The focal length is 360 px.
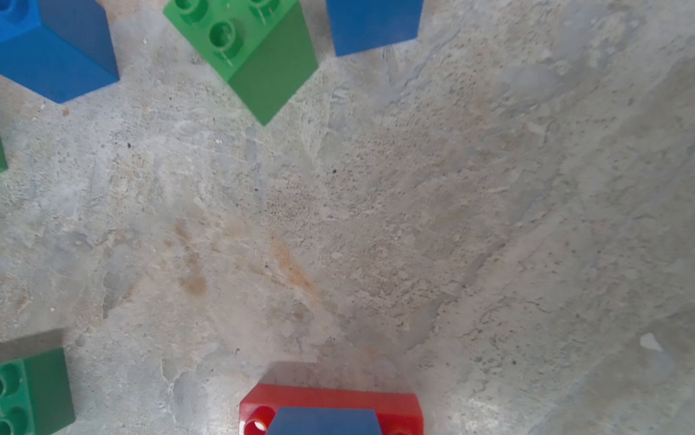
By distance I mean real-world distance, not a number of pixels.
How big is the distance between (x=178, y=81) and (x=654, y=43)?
0.579 feet

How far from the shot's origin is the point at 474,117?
0.456 feet

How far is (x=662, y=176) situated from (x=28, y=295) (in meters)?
0.25

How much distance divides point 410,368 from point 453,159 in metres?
0.07

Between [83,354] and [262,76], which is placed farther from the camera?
[83,354]

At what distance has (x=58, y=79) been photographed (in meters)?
0.14

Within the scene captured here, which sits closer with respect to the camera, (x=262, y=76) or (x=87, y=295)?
(x=262, y=76)

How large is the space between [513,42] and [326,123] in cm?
7.3

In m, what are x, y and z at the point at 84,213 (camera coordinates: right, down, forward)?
(-0.114, -0.001, 0.148)

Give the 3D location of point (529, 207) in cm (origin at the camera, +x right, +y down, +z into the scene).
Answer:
(6.5, -0.3, 13.5)

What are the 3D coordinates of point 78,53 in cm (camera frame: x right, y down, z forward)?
(-10.1, -5.7, 13.2)

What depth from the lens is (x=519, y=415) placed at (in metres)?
0.13

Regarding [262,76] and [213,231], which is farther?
[213,231]

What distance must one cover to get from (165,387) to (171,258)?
5.0cm

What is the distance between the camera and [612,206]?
133 mm

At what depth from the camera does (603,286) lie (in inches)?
5.18

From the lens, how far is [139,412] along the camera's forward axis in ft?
0.46

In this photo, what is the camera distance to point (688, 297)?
0.13 meters

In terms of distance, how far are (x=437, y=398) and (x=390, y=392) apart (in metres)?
0.02

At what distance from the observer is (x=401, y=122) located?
0.14 m

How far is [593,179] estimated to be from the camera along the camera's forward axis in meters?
0.13
